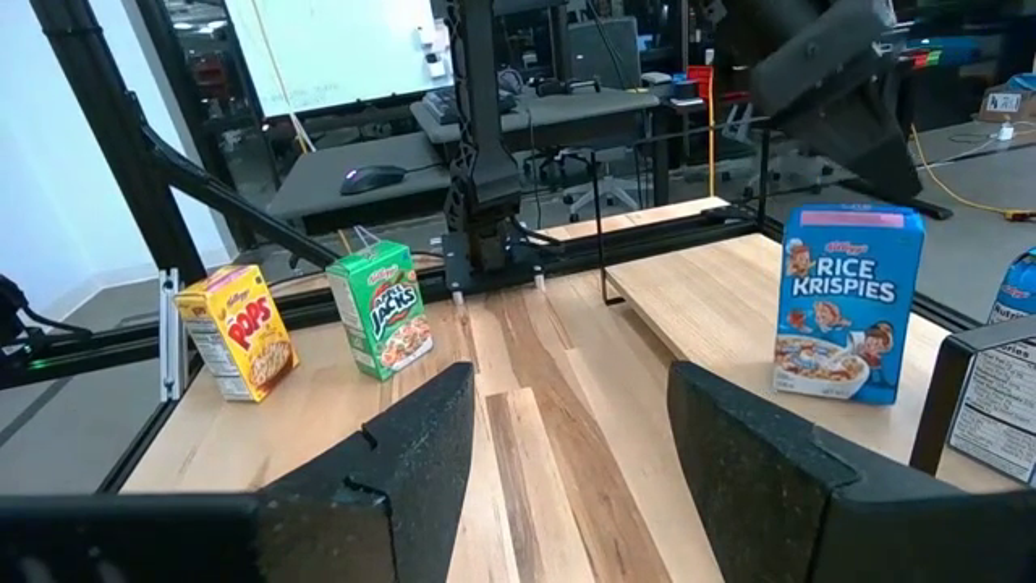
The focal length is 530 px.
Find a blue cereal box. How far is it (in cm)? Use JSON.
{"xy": [853, 243], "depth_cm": 31.8}
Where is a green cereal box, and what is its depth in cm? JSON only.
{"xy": [373, 277], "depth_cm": 48.4}
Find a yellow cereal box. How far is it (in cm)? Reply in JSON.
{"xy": [229, 310], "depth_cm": 49.9}
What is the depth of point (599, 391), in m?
0.475
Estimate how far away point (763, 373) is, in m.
0.398
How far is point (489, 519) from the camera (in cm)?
36.5
